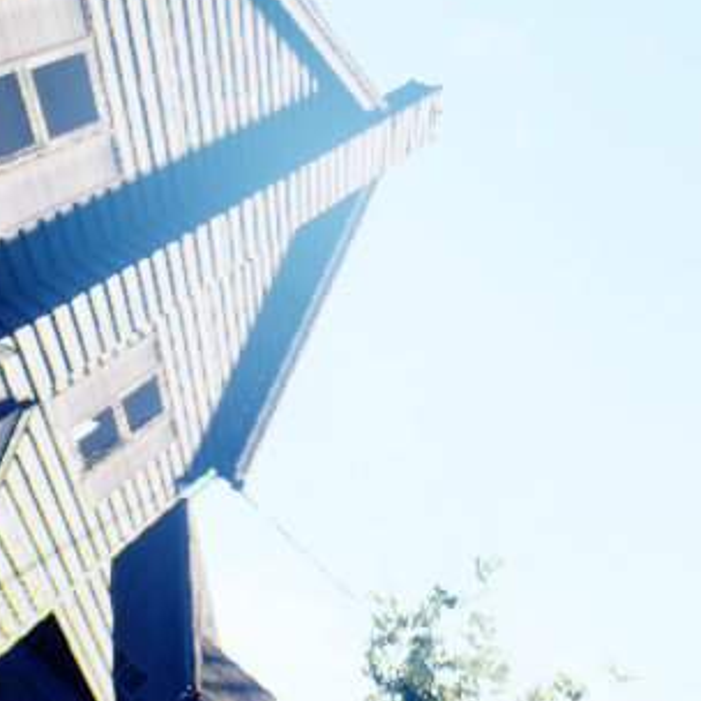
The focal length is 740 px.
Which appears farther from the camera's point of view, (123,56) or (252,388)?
(252,388)

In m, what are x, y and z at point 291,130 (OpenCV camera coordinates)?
(-0.91, -3.44, 11.16)

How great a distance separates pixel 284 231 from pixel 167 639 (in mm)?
20366

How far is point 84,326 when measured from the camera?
9134 millimetres

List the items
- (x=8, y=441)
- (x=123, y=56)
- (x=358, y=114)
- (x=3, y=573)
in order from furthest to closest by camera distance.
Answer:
1. (x=358, y=114)
2. (x=3, y=573)
3. (x=8, y=441)
4. (x=123, y=56)

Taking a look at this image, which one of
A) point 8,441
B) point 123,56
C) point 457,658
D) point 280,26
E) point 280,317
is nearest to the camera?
point 123,56

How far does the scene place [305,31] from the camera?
9727mm

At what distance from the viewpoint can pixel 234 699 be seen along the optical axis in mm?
27026

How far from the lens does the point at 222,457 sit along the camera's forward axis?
1415 cm

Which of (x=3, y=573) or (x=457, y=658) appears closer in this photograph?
(x=3, y=573)

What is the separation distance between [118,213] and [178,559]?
73.0ft

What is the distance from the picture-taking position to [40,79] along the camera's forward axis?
10.5 meters

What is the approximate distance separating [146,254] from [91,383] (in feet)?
7.18

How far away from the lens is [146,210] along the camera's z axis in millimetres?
9764

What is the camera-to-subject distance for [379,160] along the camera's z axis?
40.5 feet

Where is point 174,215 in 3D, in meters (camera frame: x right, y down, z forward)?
(-2.32, -1.86, 9.97)

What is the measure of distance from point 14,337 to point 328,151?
5142 millimetres

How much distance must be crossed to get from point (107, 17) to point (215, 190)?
2.90 m

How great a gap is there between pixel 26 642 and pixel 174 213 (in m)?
11.2

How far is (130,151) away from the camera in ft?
29.8

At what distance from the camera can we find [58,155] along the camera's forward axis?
835 centimetres

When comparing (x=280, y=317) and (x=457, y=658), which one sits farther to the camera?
(x=457, y=658)

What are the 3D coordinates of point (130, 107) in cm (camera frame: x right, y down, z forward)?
(-258, -292, 876)
